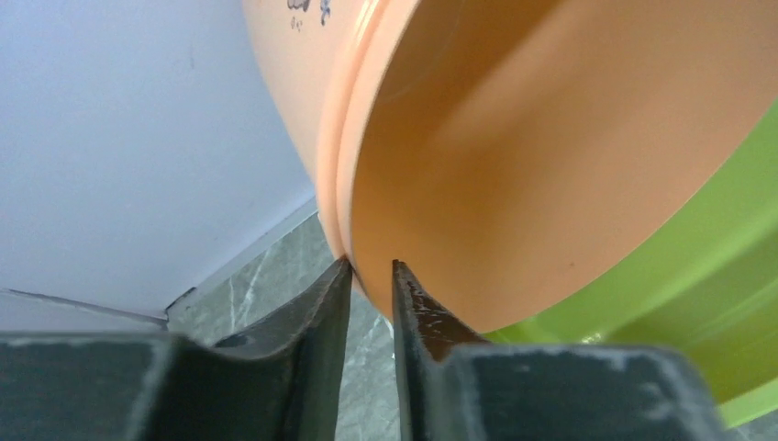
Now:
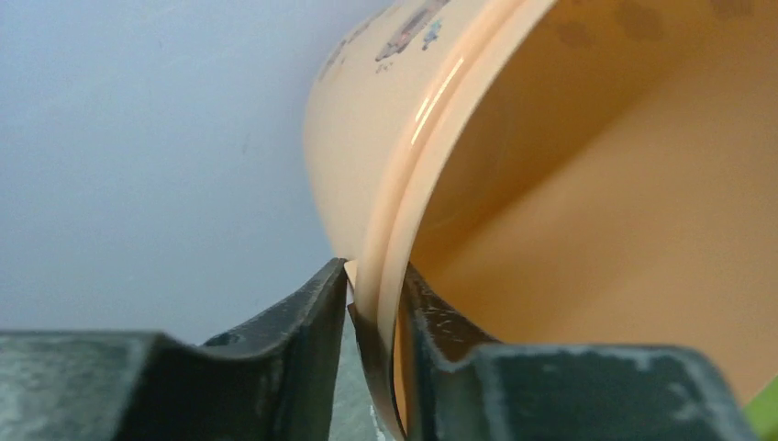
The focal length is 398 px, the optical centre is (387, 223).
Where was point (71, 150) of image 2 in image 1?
[27, 92]
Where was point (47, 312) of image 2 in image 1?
[71, 242]
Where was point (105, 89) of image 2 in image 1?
[32, 21]
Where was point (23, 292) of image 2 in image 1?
[43, 229]
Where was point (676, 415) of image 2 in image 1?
on the gripper
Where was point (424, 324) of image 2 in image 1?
on the gripper
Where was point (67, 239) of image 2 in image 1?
[61, 177]
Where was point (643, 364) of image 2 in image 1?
on the gripper
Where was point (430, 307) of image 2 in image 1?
on the gripper
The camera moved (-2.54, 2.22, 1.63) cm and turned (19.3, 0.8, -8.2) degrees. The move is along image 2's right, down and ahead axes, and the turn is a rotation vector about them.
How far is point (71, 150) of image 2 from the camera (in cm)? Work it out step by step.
Same point in image 1: (27, 92)
Lens distortion: small
Corrected for the turn = (27, 92) rotated by (-19.3, -0.8, 8.2) degrees = (54, 183)
Shift in y = 183 - 150 = 33 px
Pixels from centre = 183 - 223 = -40 px
Depth = (focal length * move down - pixels from centre * move ahead) / shift = (398 * 2.22 - (-40) * 1.63) / 33 = (883.56 - (-65.2)) / 33 = 948.76 / 33 = 28.8 cm
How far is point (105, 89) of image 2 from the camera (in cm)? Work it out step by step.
Same point in image 1: (32, 21)
Lens distortion: small
Corrected for the turn = (32, 21) rotated by (-19.3, -0.8, 8.2) degrees = (85, 126)
Shift in y = 126 - 89 = 37 px
Pixels from centre = 126 - 223 = -97 px
Depth = (focal length * move down - pixels from centre * move ahead) / shift = (398 * 2.22 - (-97) * 1.63) / 37 = (883.56 - (-158.11)) / 37 = 1041.67 / 37 = 28.2 cm
